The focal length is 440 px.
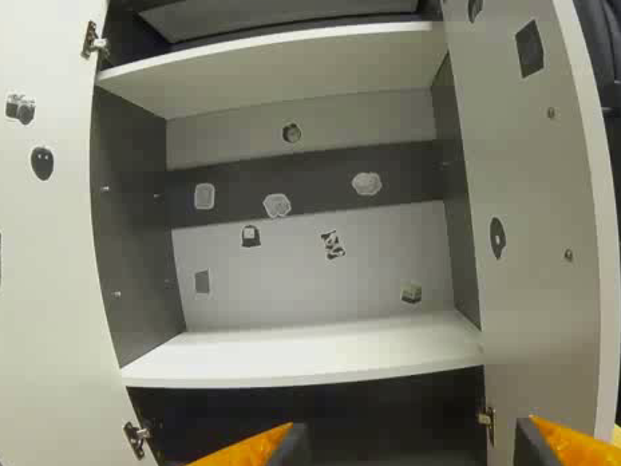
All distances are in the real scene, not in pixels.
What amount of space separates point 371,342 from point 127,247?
15.09 inches

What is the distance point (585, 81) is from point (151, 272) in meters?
0.651

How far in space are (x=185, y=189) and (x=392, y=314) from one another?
451 millimetres

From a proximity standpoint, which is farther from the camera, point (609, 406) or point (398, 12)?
point (398, 12)

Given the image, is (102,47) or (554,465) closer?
(554,465)

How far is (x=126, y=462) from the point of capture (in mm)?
427

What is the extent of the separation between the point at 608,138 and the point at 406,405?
2.994 ft

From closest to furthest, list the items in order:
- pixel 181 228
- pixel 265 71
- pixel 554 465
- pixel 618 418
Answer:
pixel 554 465 < pixel 265 71 < pixel 181 228 < pixel 618 418

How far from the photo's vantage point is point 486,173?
1.188ft

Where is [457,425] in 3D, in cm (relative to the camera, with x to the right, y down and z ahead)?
(21.2, 34.0, 57.1)

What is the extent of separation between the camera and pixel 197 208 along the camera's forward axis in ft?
2.506

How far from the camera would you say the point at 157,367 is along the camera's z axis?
20.49 inches

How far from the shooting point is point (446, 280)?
2.312 feet

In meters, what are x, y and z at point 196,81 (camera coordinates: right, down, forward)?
(-0.180, -0.251, 0.585)

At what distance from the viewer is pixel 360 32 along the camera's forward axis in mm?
469

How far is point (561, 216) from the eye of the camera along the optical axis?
8.94 inches

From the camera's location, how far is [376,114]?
2.357 ft

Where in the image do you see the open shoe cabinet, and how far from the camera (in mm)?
(293, 145), 740 mm
